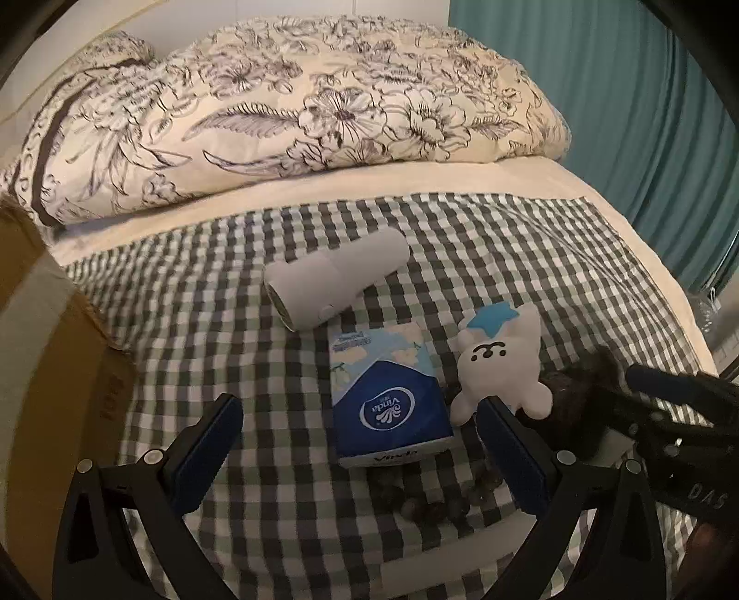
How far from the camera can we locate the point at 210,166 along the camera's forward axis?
26.2 cm

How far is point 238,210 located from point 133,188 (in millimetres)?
154

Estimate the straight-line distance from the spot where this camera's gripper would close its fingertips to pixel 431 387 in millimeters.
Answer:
35

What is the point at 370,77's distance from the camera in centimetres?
27.5

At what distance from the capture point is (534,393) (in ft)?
0.366

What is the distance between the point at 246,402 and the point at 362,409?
0.230 feet

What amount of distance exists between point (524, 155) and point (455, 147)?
184mm

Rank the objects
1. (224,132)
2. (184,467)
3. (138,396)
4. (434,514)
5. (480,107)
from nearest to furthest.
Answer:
(184,467) < (434,514) < (138,396) < (224,132) < (480,107)

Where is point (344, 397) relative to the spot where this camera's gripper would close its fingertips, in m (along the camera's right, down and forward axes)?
(-0.006, 0.003, 0.000)

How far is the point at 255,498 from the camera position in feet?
0.381

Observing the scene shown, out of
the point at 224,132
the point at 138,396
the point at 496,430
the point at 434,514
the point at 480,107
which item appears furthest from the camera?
the point at 480,107

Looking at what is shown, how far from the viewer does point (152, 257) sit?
0.746 ft

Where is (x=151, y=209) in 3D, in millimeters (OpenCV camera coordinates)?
(-282, -146, 292)

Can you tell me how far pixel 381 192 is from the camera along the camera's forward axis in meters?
0.284

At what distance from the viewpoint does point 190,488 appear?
0.060 metres

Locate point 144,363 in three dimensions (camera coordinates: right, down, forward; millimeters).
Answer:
(-153, 33, 160)

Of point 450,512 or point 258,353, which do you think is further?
point 258,353

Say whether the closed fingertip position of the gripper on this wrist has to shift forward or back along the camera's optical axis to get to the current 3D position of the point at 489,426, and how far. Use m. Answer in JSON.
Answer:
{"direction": "back", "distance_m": 0.036}

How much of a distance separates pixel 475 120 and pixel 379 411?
40.6 cm

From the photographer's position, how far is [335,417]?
0.125 metres

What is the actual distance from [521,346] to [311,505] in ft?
0.421

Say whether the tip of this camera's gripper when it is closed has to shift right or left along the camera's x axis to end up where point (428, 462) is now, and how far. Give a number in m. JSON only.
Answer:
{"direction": "right", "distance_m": 0.037}

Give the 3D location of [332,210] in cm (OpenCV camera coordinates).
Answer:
(-2.4, -10.2, 25.9)

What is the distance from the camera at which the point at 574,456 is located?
0.196ft

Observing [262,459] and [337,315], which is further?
[337,315]

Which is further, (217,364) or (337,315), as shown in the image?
(337,315)

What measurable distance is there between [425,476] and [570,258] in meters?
0.230
